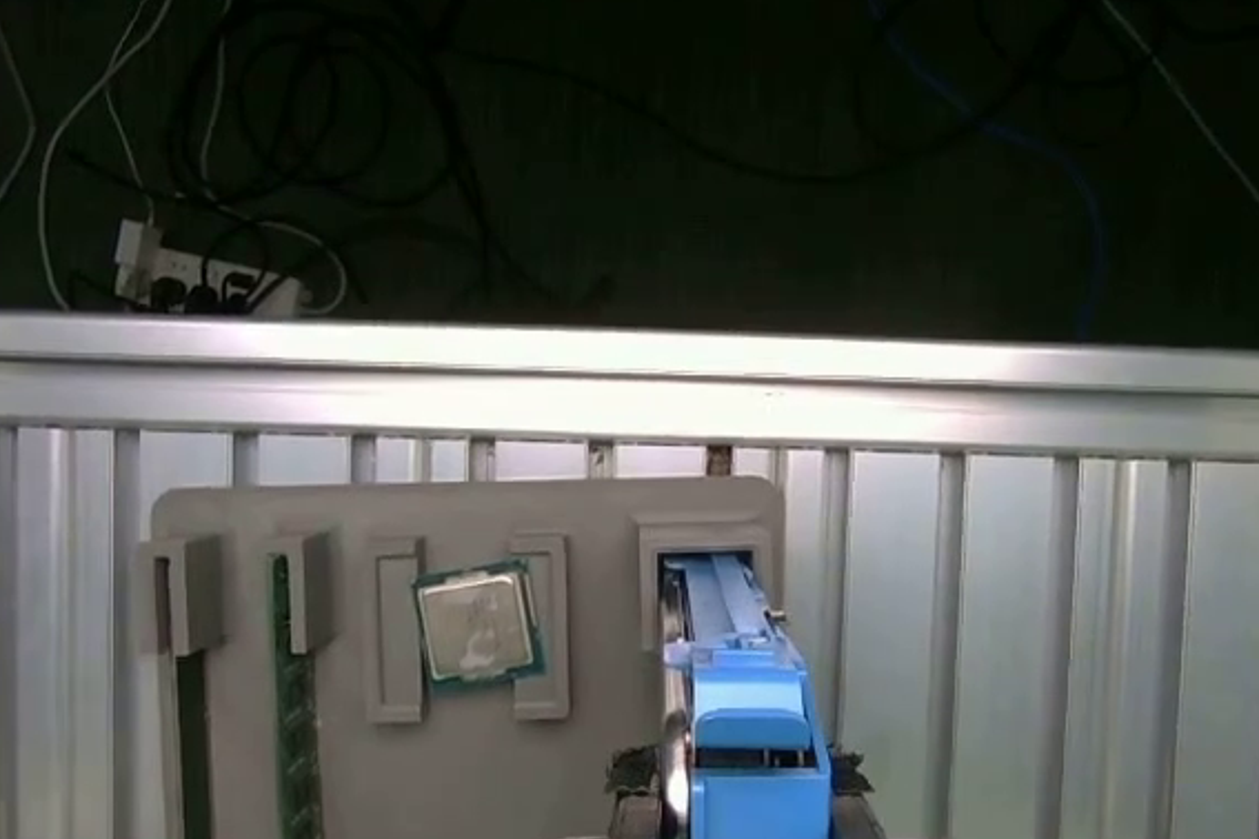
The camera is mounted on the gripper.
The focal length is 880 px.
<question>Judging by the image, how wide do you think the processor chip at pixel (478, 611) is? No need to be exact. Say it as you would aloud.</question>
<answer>four centimetres</answer>
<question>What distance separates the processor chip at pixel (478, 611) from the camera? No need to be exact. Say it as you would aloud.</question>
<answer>twenty-eight centimetres</answer>
